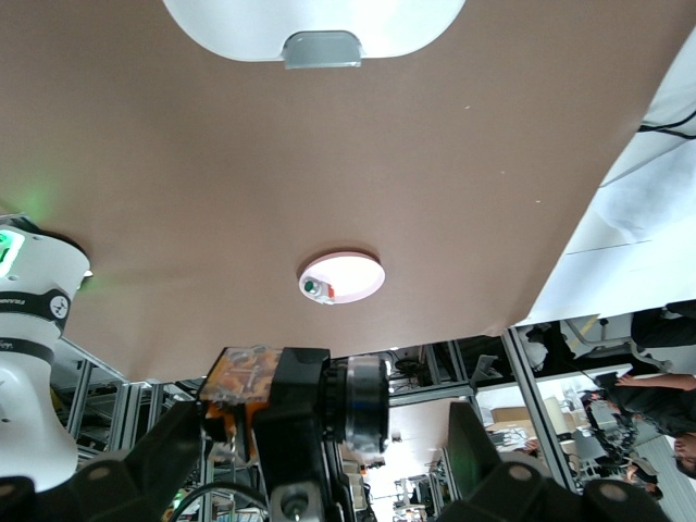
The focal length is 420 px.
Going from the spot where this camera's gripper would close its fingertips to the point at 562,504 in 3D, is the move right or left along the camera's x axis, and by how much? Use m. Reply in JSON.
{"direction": "right", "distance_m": 0.061}

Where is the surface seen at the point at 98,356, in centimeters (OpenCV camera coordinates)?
(-65.5, 23.4, 108.2)

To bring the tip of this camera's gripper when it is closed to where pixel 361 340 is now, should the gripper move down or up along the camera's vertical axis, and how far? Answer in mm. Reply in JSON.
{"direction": "down", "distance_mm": 153}

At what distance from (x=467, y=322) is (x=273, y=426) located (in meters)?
1.125

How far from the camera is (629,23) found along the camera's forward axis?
524 millimetres

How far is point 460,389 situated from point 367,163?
1.477 meters

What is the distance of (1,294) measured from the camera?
2.069 feet

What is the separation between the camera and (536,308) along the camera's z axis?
120.6 cm

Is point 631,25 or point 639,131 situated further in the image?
point 639,131

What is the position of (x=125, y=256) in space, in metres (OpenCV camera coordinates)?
(-0.413, -0.018, 0.766)

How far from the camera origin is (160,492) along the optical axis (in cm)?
11.9

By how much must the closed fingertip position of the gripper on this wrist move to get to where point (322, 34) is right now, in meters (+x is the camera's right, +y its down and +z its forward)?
(-0.013, -0.248, 0.172)

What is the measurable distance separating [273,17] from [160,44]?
0.223m

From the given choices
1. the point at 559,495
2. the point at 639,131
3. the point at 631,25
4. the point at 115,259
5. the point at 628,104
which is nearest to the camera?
the point at 559,495

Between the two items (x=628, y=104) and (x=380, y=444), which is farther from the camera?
(x=628, y=104)

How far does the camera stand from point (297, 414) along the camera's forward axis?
0.135m

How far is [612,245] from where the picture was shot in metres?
0.975

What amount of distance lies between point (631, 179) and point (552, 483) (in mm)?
851

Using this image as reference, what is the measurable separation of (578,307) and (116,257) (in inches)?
47.71

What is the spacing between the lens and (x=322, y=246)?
2.687 ft

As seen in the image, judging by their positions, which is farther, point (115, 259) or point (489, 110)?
point (115, 259)

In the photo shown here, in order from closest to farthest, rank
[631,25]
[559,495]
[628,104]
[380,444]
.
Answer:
[559,495]
[380,444]
[631,25]
[628,104]

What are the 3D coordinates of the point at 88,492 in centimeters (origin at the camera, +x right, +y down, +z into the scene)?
(-6.1, 5.3, 9.7)

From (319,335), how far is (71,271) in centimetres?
61.0

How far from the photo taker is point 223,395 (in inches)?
5.71

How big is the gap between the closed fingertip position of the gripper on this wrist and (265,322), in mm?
902

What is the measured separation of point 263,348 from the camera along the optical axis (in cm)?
16.8
